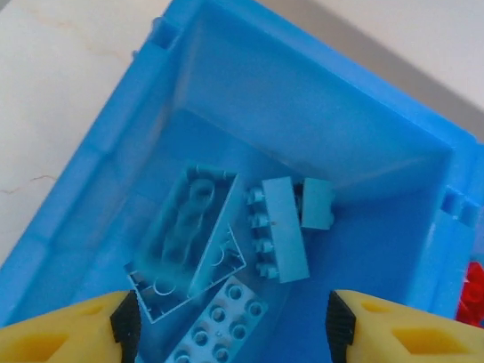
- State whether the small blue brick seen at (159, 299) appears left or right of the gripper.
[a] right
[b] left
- b
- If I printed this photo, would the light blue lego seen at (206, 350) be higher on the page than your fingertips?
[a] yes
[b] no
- b
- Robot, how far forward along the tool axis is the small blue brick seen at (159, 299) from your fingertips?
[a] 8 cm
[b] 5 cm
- a
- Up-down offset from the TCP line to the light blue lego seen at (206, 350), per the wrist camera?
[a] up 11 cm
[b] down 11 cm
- b
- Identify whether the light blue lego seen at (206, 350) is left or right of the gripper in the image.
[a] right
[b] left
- b
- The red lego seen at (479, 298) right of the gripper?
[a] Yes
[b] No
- a
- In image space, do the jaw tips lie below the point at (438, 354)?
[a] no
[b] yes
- a
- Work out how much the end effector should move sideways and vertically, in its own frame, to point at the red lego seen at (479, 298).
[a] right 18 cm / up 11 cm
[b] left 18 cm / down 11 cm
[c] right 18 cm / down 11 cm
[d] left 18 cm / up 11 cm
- c
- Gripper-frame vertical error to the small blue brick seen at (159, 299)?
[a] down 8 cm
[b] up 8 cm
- a
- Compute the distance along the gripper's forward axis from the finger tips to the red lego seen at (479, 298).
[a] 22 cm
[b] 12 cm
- b
